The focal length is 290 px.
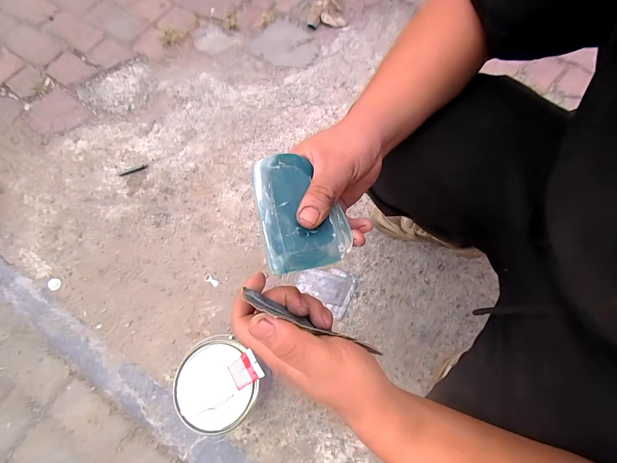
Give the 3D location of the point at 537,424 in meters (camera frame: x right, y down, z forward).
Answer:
(0.237, 0.200, 0.303)

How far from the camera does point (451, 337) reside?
0.692 metres

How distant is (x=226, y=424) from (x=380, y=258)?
19.25 inches

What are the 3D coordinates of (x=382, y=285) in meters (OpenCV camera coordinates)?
(0.185, 0.135, 0.735)

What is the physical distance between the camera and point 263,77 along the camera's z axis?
3.021 ft

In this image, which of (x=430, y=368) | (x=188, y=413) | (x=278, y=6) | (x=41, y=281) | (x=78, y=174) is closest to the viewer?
(x=188, y=413)

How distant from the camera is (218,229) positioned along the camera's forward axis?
2.627 feet

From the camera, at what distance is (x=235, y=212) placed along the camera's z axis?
32.17 inches

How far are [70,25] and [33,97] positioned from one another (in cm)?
31.1

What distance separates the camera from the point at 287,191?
24.2 cm

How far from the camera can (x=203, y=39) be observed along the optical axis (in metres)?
1.027

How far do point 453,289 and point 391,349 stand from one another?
8.45 inches

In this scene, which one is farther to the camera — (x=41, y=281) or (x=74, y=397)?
(x=41, y=281)

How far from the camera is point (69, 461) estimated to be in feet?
2.108

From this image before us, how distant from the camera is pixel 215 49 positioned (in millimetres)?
1021

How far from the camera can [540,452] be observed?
25.1 centimetres

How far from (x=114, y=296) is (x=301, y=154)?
73.7cm

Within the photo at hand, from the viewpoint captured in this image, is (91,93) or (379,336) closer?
(379,336)

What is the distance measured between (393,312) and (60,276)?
859 mm

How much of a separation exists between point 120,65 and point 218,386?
3.585 feet

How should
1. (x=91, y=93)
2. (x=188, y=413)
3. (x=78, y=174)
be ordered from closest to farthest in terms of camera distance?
(x=188, y=413)
(x=78, y=174)
(x=91, y=93)

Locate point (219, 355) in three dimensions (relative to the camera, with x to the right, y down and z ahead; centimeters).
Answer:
(-16.5, 23.1, 54.5)

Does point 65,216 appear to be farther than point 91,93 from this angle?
No
